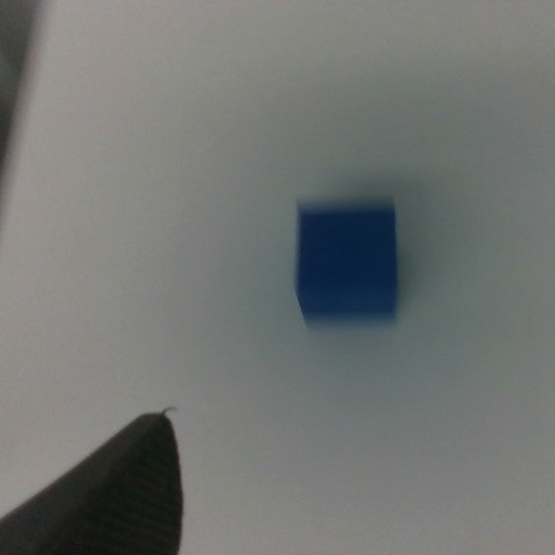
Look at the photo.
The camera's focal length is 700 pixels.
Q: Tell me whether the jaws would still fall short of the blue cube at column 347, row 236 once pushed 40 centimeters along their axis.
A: No.
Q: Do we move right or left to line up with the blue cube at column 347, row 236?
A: Left, that's it.
